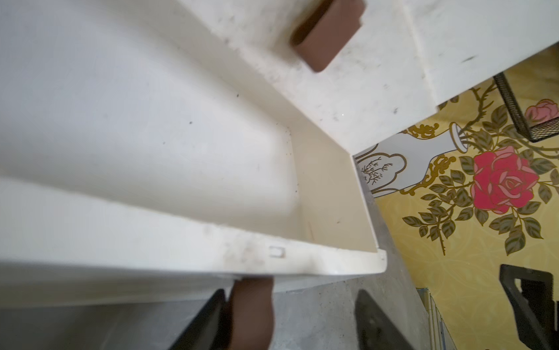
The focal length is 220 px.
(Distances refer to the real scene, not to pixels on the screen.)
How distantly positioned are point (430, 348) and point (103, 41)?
61.2 cm

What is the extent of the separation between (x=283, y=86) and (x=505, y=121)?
529 millimetres

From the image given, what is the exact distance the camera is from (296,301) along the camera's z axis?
0.626 feet

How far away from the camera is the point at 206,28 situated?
0.335ft

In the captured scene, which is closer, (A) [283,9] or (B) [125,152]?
(A) [283,9]

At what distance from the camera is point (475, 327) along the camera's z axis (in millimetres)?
516

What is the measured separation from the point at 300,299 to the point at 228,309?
13.1cm

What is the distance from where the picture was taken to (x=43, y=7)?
113 millimetres

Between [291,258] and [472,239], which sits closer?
[291,258]

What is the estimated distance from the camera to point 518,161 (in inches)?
16.51

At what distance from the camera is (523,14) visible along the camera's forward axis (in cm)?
11.6

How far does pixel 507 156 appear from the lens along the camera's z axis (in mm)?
426

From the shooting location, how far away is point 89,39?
0.124m

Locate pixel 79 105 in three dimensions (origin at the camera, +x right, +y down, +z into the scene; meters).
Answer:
(-0.099, -0.032, 0.114)

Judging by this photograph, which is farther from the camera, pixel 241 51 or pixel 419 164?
pixel 419 164

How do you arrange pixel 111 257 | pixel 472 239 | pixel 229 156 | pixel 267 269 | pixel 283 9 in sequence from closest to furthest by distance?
1. pixel 111 257
2. pixel 267 269
3. pixel 283 9
4. pixel 229 156
5. pixel 472 239

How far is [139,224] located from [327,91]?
12.1 cm

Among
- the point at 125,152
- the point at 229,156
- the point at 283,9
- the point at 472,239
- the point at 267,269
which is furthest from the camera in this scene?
the point at 472,239

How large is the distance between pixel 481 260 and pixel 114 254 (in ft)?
2.224

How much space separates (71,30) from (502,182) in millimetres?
656

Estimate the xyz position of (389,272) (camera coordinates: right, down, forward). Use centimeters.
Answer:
(20.0, 16.4, 39.2)

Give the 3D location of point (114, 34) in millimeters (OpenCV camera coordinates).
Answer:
(-96, -77, 134)

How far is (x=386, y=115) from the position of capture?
0.541 feet
